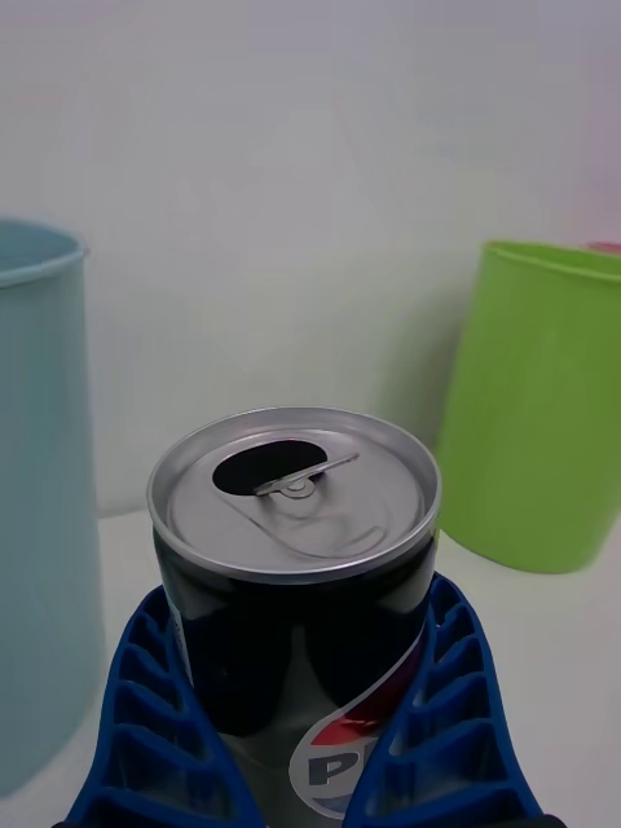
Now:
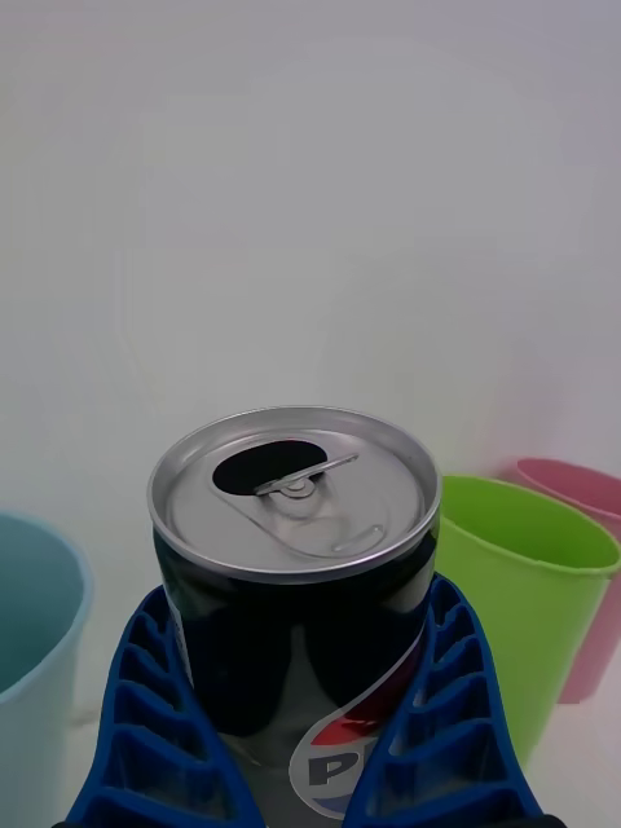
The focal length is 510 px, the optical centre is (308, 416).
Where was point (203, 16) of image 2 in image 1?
out of view
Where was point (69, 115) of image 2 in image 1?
out of view
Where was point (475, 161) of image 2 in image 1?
out of view
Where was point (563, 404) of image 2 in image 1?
out of view
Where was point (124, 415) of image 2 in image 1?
[126, 134]
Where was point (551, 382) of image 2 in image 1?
out of view
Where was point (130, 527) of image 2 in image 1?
[151, 285]
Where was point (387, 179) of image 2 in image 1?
out of view
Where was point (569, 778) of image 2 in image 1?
out of view
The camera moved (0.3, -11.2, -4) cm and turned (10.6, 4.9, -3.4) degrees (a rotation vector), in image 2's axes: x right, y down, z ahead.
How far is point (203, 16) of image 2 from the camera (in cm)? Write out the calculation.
Same point in image 1: out of view, so can't triangulate
Depth by eye ≈ 29.7 cm
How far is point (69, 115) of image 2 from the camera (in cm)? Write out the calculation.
Same point in image 1: out of view, so can't triangulate
Depth by eye ≈ 27.8 cm
